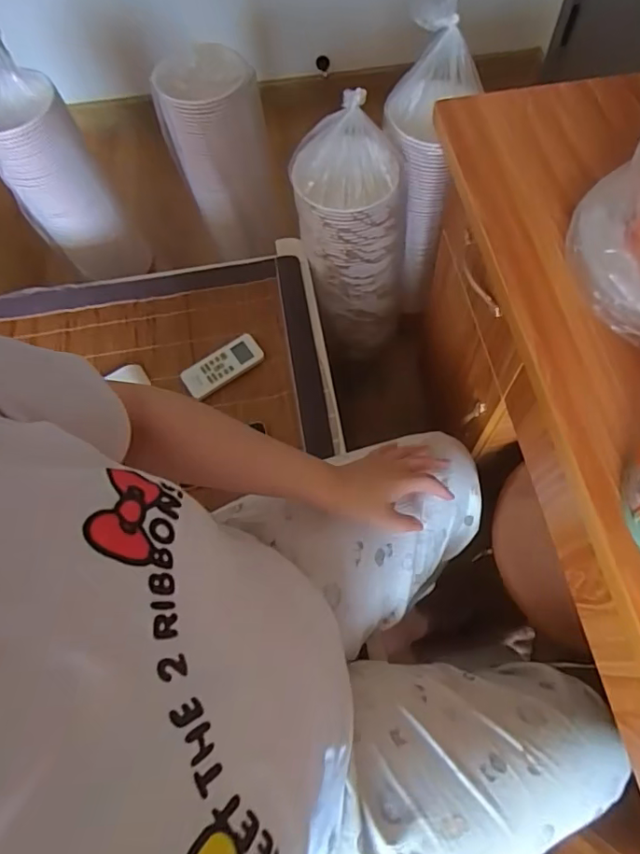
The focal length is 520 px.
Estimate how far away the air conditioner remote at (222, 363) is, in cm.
85.3
